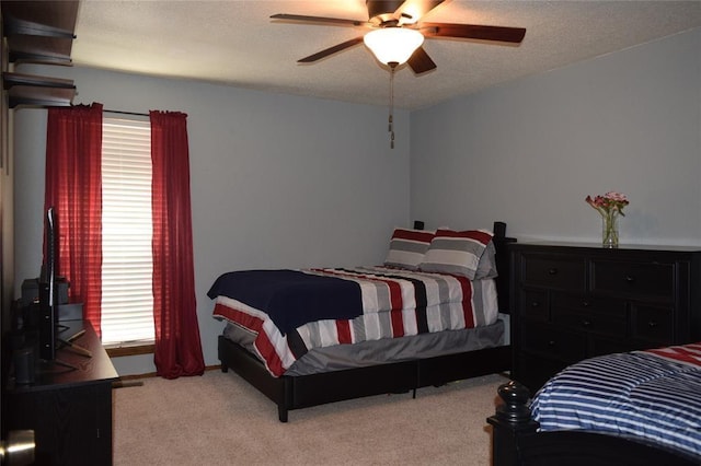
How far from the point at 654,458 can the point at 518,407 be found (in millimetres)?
370

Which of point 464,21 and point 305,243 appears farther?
point 305,243

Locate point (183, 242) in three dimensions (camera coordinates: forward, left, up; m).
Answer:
(4.42, 1.33, -0.07)

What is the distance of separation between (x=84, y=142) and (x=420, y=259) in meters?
2.80

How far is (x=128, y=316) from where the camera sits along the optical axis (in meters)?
4.35

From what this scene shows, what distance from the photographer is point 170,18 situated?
310 cm

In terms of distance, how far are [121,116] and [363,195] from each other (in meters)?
2.24

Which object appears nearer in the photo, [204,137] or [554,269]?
[554,269]

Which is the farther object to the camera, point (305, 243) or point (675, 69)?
point (305, 243)

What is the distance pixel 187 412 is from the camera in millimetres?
3590

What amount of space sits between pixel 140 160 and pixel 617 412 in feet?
12.8

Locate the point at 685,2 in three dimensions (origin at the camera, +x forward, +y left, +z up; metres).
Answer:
(2.89, -1.74, 1.20)

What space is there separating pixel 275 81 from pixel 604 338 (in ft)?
10.0

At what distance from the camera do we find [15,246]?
382 centimetres

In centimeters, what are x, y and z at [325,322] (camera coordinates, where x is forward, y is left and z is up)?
(350, 16, -56)

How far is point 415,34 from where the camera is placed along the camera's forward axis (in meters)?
2.60

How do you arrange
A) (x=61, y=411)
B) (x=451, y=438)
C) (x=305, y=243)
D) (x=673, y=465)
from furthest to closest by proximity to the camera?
1. (x=305, y=243)
2. (x=451, y=438)
3. (x=61, y=411)
4. (x=673, y=465)

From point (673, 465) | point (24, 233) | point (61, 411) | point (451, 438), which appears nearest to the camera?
point (673, 465)

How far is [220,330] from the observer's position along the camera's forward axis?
15.5ft

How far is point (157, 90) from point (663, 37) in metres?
3.62

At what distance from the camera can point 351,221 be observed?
531cm

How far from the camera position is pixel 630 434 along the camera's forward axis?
1408 mm

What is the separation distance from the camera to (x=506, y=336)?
4.47 m
